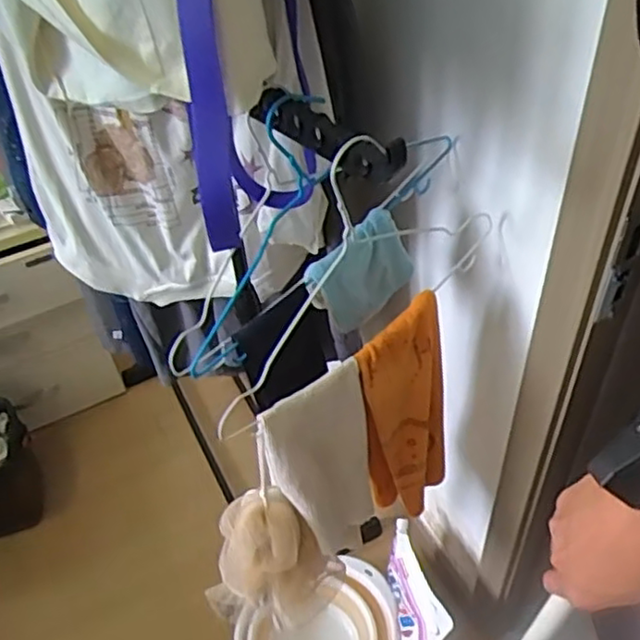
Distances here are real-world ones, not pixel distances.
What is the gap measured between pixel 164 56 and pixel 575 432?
611mm

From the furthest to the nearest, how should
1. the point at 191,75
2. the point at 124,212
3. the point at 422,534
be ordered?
1. the point at 422,534
2. the point at 124,212
3. the point at 191,75

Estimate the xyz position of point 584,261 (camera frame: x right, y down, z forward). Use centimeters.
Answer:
(25.5, -5.6, 64.1)

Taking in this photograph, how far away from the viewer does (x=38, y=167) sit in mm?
851

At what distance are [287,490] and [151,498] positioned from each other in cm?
91.1

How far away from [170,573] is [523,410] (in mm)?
925

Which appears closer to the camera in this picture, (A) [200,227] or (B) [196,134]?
(B) [196,134]

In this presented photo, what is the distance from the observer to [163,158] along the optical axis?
821mm

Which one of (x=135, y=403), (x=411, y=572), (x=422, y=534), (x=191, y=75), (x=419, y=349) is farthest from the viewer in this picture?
(x=135, y=403)

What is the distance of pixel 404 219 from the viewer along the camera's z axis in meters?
0.83

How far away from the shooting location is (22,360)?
1.56 metres

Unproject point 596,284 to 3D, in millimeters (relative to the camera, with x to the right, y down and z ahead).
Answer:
(268, -34, 643)

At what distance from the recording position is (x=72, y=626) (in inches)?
51.74

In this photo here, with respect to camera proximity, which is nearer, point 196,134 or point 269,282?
point 196,134

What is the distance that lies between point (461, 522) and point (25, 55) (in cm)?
95.4

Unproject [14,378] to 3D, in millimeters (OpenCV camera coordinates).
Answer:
(-710, 138, 1577)

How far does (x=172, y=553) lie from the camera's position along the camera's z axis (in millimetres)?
1450

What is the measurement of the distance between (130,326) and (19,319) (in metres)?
0.39

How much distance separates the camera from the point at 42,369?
5.242ft

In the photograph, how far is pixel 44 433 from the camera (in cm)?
163.9

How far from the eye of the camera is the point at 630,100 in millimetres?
526

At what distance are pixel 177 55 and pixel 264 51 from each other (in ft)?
0.29

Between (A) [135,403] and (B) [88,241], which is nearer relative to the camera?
(B) [88,241]
